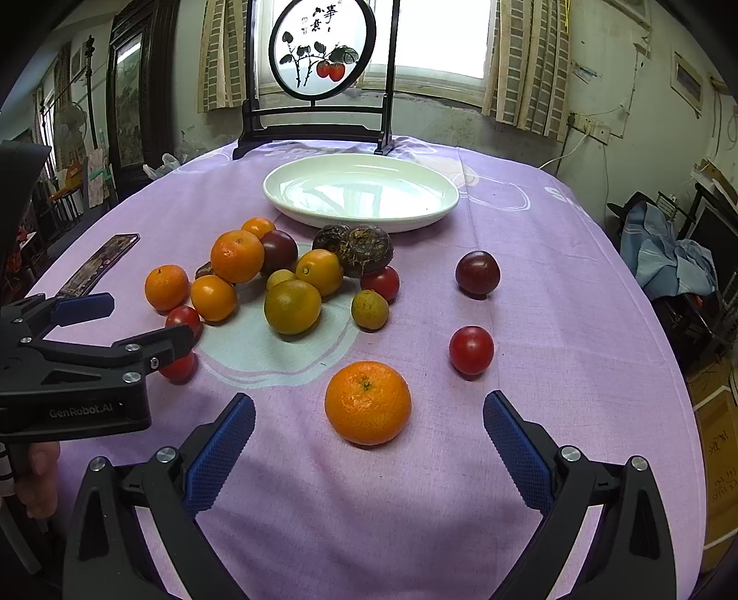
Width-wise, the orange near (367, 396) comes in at 4.3 cm.
